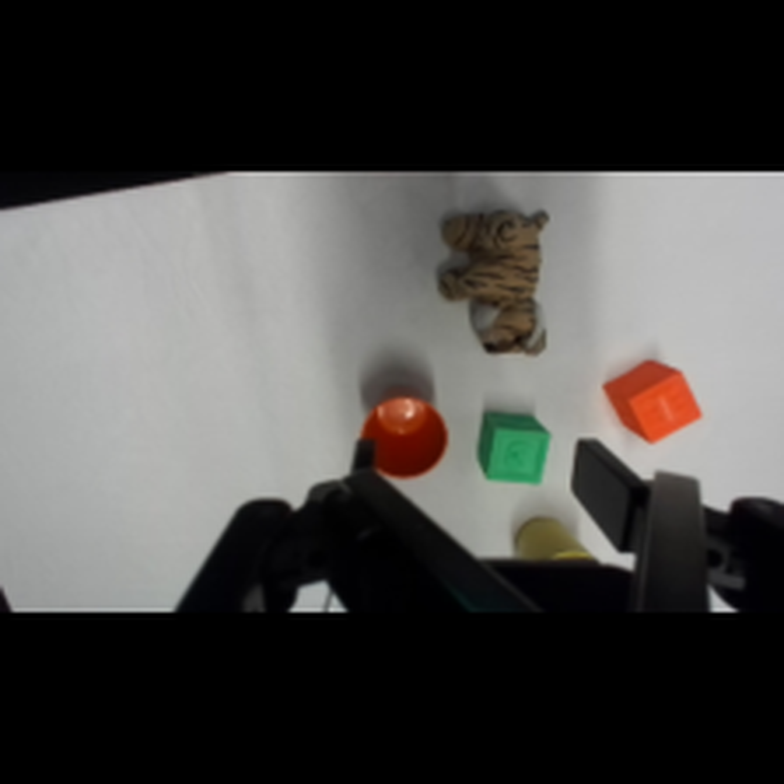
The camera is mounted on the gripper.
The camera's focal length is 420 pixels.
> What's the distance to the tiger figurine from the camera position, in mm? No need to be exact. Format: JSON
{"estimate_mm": 375}
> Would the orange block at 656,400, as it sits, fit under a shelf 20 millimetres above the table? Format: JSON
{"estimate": false}
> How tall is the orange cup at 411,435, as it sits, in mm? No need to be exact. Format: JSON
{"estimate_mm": 65}
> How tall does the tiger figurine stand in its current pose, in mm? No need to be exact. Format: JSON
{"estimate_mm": 53}
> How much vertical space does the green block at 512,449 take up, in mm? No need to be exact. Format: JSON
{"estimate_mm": 49}
